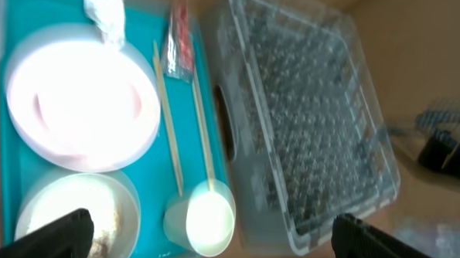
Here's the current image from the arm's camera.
the teal tray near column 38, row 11 L/R of the gripper = left
depth reading for the teal tray = 34 centimetres
up-down alignment to the teal tray, tool frame = 7 centimetres up
